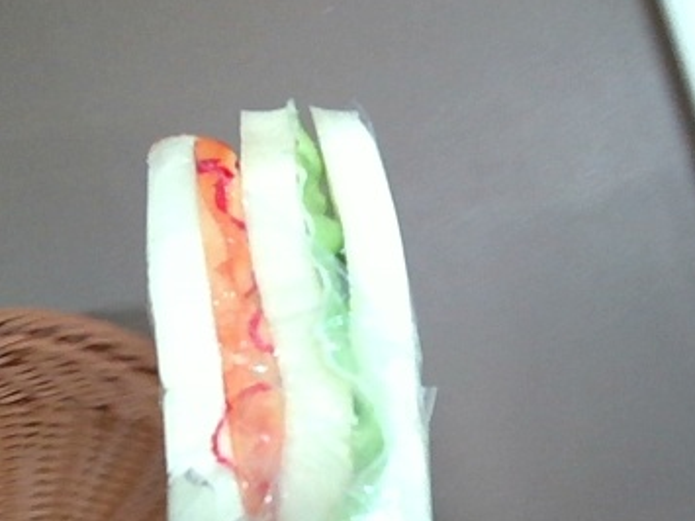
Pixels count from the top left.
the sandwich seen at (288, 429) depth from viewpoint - 12.4 centimeters
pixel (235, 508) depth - 11.7 centimeters
